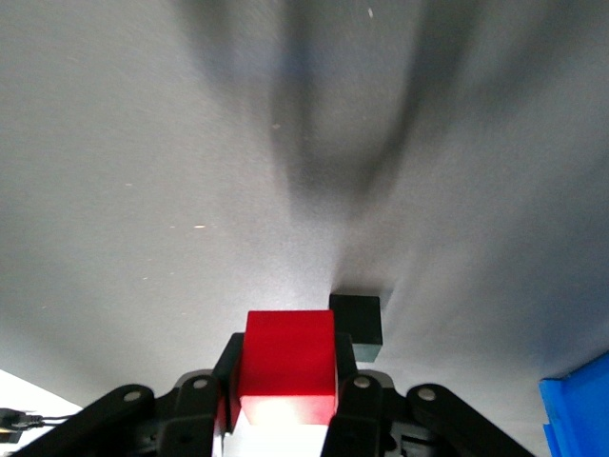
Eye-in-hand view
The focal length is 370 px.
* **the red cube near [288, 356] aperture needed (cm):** 3.3
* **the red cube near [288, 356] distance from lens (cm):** 13.2
